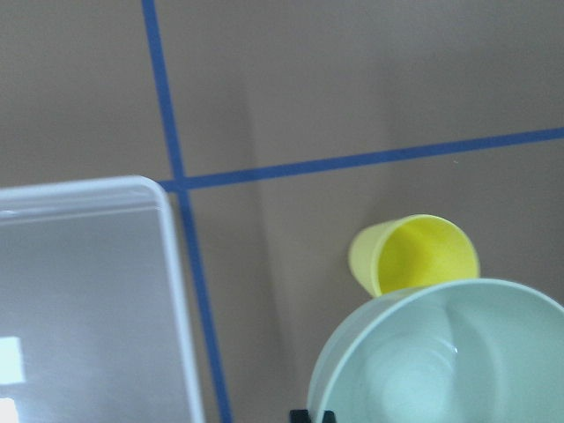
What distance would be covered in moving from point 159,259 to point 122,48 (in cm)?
16.2

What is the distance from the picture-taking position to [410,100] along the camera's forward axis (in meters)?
0.349

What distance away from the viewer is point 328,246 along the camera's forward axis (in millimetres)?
340

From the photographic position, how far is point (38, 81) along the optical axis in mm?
299

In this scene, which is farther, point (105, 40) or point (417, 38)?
point (417, 38)

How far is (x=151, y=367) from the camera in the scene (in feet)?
1.043

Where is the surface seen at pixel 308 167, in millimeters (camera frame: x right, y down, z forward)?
(22, -38, 335)

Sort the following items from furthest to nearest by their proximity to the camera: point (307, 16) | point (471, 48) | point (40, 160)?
point (471, 48), point (307, 16), point (40, 160)

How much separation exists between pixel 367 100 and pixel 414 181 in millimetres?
80

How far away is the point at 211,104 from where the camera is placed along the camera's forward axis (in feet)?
1.052

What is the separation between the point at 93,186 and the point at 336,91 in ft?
0.671

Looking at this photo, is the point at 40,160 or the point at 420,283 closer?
the point at 40,160

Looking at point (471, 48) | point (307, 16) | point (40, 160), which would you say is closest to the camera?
point (40, 160)

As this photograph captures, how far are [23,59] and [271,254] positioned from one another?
23.4 cm

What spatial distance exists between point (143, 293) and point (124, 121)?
13.2 cm

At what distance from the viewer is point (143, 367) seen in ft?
1.040

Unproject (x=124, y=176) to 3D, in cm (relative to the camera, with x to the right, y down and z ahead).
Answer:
(-12.0, -2.8, 31.1)

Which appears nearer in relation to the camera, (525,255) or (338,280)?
(338,280)

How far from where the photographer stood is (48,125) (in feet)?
0.987

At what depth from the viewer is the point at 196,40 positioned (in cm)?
31.7

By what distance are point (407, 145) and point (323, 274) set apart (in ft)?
0.429

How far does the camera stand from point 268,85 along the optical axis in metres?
0.328

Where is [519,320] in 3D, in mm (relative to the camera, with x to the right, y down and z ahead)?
(107, 48, 185)
